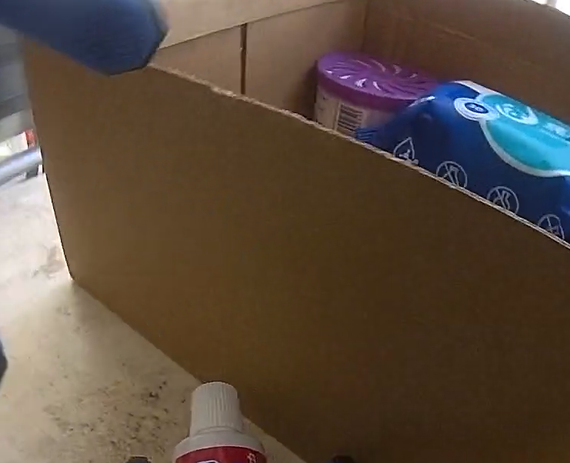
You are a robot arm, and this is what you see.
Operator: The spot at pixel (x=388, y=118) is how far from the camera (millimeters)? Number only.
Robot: 272
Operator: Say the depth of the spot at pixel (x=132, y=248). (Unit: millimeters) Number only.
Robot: 178
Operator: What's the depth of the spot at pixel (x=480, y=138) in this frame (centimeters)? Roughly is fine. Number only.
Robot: 24
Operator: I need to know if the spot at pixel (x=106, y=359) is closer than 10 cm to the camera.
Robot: Nope.
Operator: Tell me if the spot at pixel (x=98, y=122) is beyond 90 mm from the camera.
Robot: Yep.
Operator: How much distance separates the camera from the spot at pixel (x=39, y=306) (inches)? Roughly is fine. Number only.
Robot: 9
